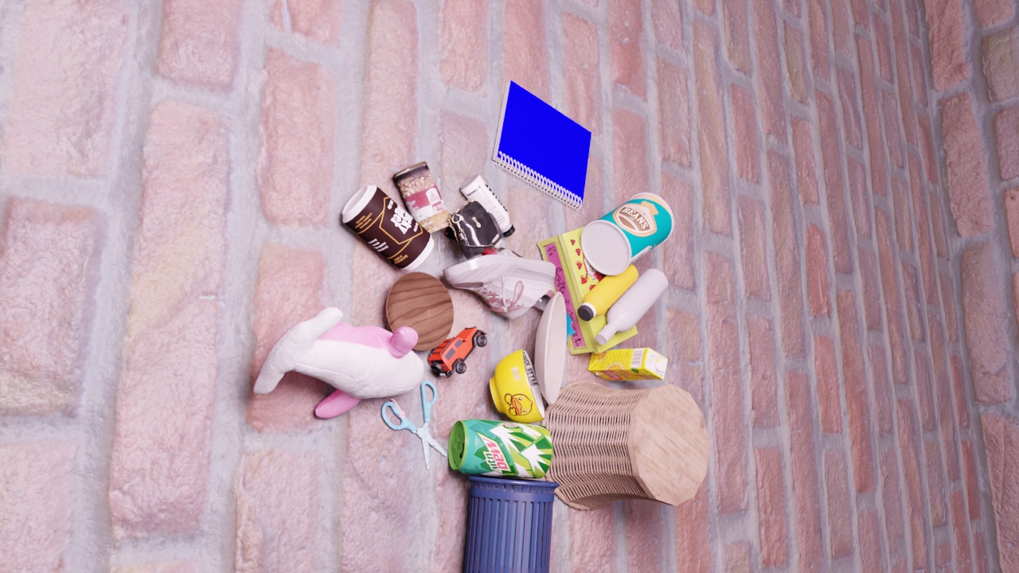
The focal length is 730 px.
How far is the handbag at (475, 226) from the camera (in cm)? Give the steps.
Edge pixels: (459, 208), (494, 249)
Real span ≈ 8.5 cm
Apparent span = √((494 - 459)² + (249 - 208)²) = 54 px
Distance from the camera = focal length × real span / apparent span = 730 × 8.5 / 54 = 114.9 cm
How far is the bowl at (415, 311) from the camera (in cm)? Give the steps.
Edge pixels: (418, 272), (418, 351)
Real span ≈ 11.9 cm
Apparent span = 351 - 272 = 79 px
Distance from the camera = focal length × real span / apparent span = 730 × 11.9 / 79 = 110.0 cm
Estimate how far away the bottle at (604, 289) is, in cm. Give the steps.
Edge pixels: (632, 264), (581, 319)
Real span ≈ 12.9 cm
Apparent span = √((632 - 581)² + (319 - 264)²) = 75 px
Distance from the camera = focal length × real span / apparent span = 730 × 12.9 / 75 = 125.6 cm
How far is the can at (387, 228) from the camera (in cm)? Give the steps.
Edge pixels: (350, 197), (424, 261)
Real span ≈ 14.3 cm
Apparent span = √((424 - 350)² + (261 - 197)²) = 98 px
Distance from the camera = focal length × real span / apparent span = 730 × 14.3 / 98 = 106.5 cm
